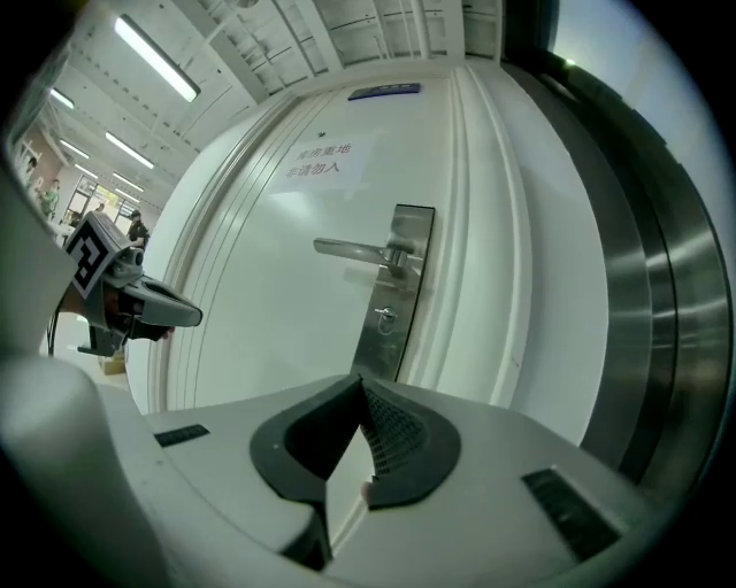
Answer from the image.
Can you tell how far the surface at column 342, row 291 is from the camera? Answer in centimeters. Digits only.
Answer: 29.0
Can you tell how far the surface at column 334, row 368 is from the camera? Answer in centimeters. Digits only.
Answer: 26.1
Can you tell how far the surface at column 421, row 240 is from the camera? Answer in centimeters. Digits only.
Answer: 26.9
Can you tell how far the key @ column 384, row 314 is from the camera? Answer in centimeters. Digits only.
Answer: 25.5
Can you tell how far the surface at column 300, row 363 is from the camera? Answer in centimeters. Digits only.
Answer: 27.7
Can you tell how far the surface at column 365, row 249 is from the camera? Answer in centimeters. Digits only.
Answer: 21.9
